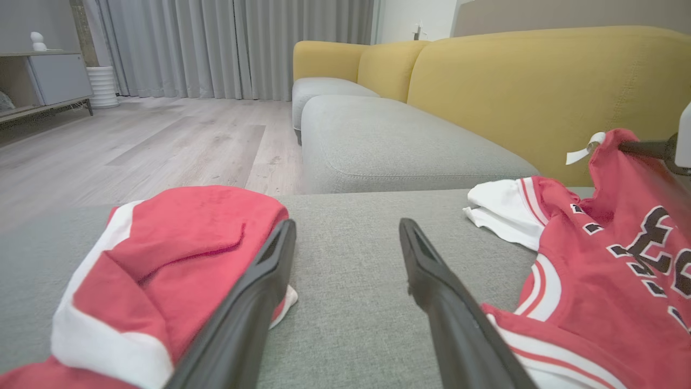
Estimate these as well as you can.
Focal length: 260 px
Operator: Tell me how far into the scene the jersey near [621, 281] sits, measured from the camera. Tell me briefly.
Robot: Estimated at 171 mm.
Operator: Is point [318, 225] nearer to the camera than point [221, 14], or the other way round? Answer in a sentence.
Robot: Point [318, 225] is the nearer one.
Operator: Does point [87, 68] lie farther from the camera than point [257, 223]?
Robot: yes
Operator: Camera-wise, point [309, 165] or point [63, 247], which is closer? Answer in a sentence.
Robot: Point [63, 247] is nearer the lens.
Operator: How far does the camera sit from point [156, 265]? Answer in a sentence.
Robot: It's roughly 150 mm from the lens.
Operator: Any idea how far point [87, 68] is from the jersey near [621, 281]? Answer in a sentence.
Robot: They're about 3242 mm apart.
